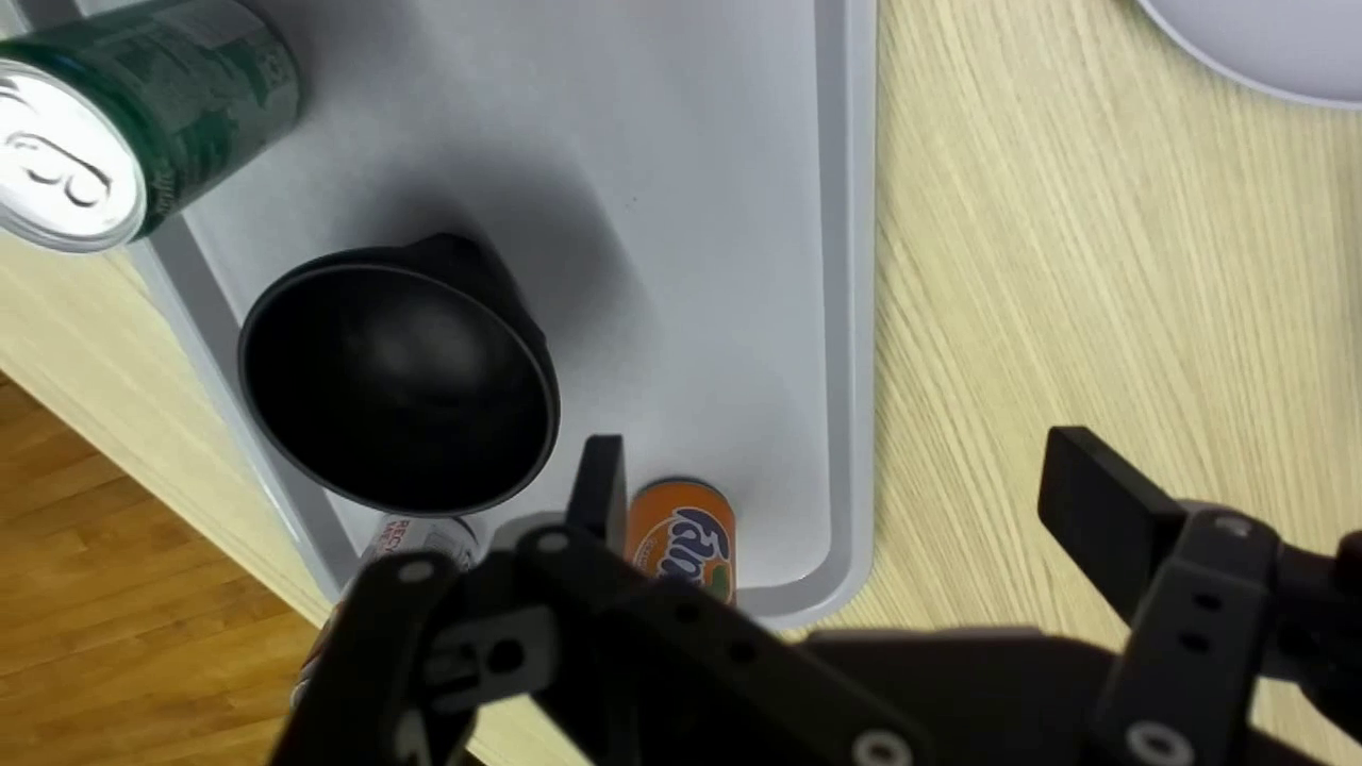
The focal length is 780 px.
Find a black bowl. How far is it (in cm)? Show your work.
Position in the image: (399, 384)
Edge pixels: (250, 410), (549, 357)
Span in the image = sqrt((549 - 250)^2 + (410 - 357)^2) = 304 px
Actual span: about 12.3 cm
Depth = focal length * actual span / span in the image = 780 * 12.3 / 304 = 31.6 cm
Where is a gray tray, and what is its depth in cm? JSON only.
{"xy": [641, 134], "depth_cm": 30.2}
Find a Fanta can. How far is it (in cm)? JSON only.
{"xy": [683, 522], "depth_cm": 37.0}
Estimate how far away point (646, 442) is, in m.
0.386
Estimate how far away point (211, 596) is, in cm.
157.7
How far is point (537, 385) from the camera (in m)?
0.329
